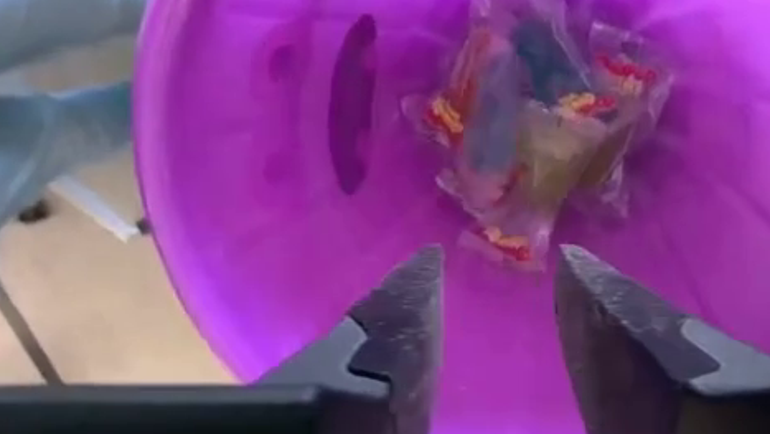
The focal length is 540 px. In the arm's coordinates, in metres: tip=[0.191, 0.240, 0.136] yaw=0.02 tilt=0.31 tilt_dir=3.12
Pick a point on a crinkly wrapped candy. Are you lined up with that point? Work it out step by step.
Crinkly wrapped candy: at (531, 139)
Going straight down, the gripper lands at: (575, 136)
Error right in the image ≈ -0.017 m
Error up in the image ≈ -0.002 m
Image right, in the arm's axes = (cos(yaw), sin(yaw)) = (cos(0.02), sin(0.02)) = (1.000, 0.020)
Image up, in the arm's axes = (-sin(yaw), cos(yaw)) = (-0.020, 1.000)
Move = error right × image right + error up × image up = -0.017 × (1.000, 0.020) + (-0.002) × (-0.020, 1.000) = (-0.017, -0.002) m
Goal = tip + move = (0.191, 0.240) + (-0.017, -0.002) = (0.174, 0.238) m
Length of the move = √((-0.017)² + (-0.002)²) = 0.017 m
Lined up (within 0.02 m)? 0.017 < 0.02, so yes
